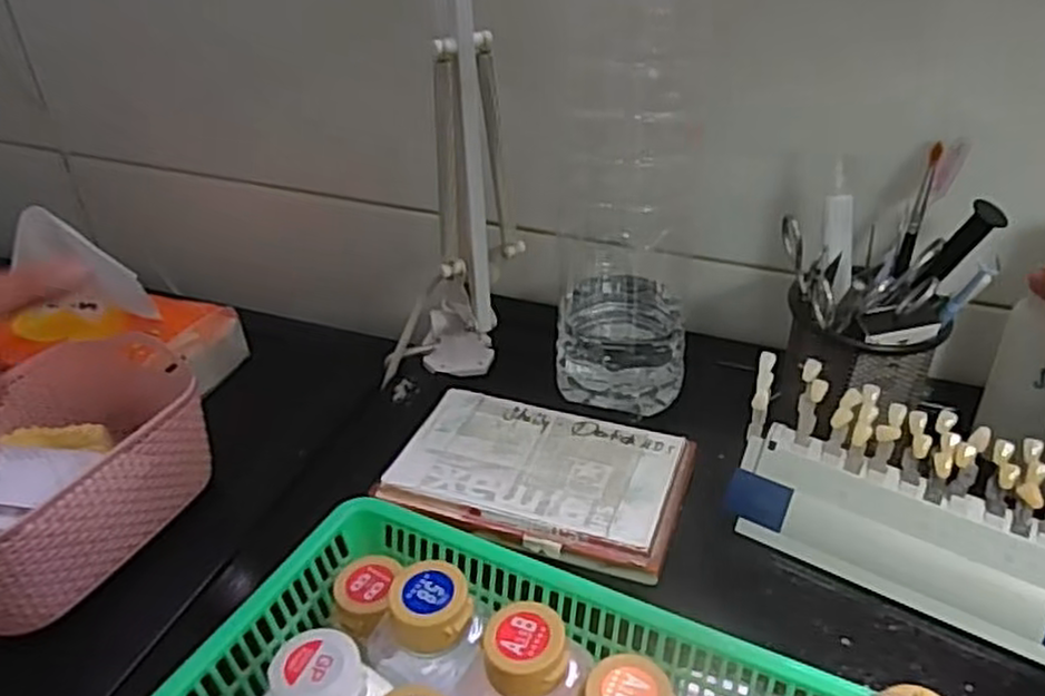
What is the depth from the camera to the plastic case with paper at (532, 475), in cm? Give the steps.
Opposite edges: (408, 441), (678, 518)
Real size parallel to the image plane: about 15.1 cm
Apparent size = sqrt((678 - 408)^2 + (518 - 441)^2) = 281 px
Focal length: about 800 px
Depth = focal length * real size / apparent size = 800 * 15.1 / 281 = 43.0 cm
